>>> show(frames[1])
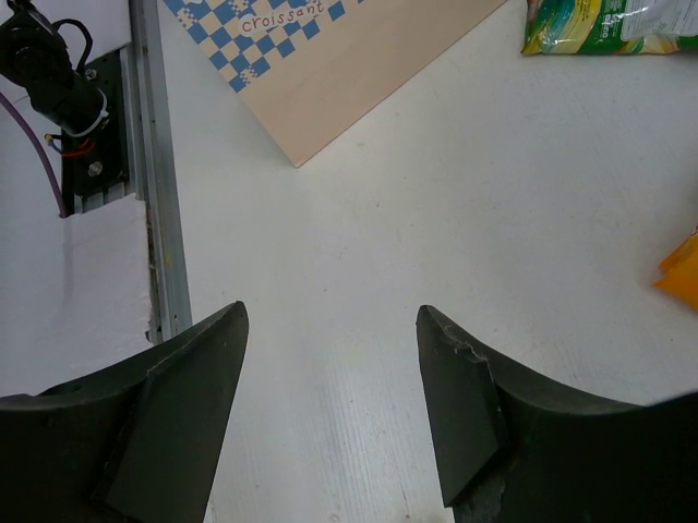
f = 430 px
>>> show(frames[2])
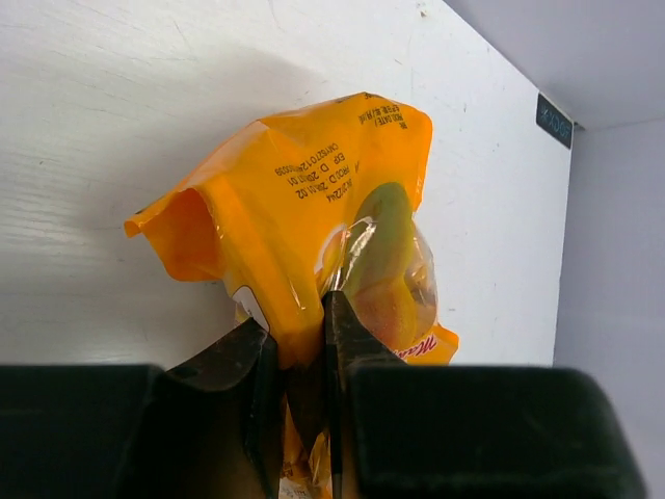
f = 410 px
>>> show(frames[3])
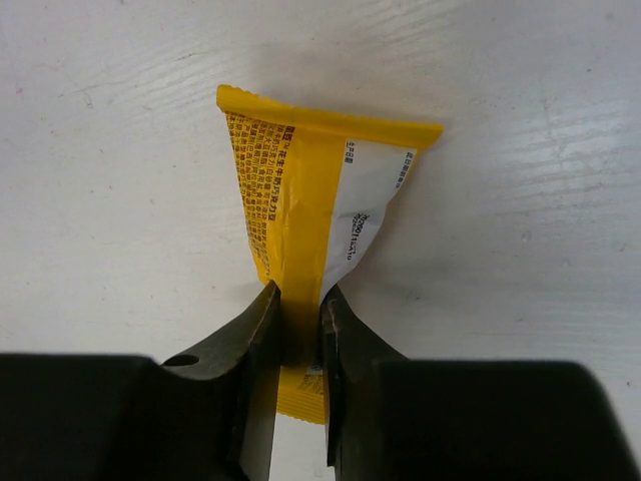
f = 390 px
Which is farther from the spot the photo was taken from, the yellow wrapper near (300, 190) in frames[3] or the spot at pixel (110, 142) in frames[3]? the spot at pixel (110, 142) in frames[3]
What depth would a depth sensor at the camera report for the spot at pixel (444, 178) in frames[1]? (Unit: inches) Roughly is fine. 15 inches
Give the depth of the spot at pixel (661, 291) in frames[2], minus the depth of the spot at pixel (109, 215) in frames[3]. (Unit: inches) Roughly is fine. 11 inches
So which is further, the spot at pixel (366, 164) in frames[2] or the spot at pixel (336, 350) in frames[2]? the spot at pixel (366, 164) in frames[2]
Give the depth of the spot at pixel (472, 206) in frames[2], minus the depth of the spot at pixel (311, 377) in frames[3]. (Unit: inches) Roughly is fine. 8 inches
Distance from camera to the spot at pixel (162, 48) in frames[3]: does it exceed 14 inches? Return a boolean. false
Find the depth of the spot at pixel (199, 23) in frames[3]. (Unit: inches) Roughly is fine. 5 inches
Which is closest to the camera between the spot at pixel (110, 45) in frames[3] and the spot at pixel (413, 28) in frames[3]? the spot at pixel (413, 28) in frames[3]
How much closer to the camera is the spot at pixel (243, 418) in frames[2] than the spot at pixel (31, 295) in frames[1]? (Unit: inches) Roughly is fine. 16 inches
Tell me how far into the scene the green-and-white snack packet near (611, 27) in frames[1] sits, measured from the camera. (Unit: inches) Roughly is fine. 14 inches
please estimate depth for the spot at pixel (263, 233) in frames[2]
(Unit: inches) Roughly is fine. 4 inches
